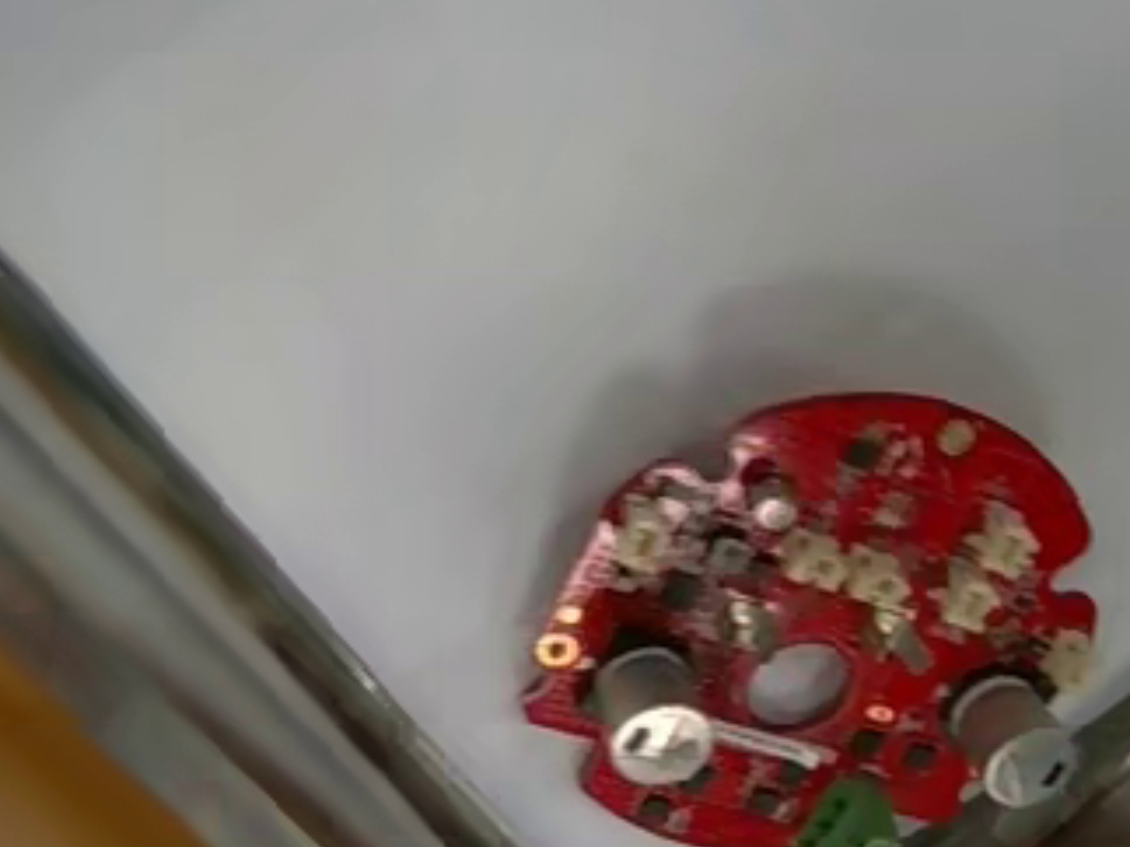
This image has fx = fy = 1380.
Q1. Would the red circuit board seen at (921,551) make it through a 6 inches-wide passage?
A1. Yes

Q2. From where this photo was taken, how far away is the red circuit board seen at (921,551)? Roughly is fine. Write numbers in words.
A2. Eight inches

